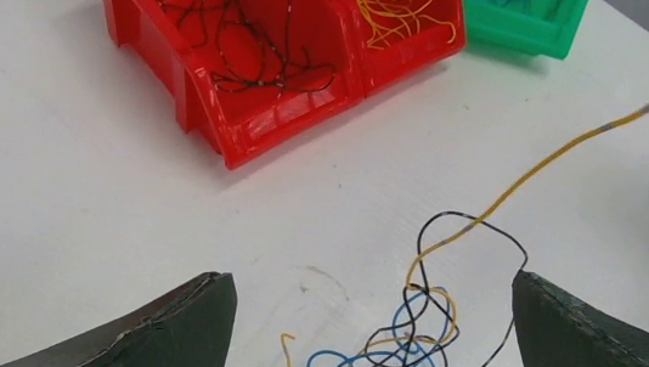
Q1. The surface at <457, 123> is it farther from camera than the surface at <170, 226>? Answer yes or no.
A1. yes

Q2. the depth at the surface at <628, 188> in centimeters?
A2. roughly 45.0 cm

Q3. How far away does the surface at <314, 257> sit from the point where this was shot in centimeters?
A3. roughly 35.6 cm

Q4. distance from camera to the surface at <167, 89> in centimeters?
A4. roughly 40.1 cm

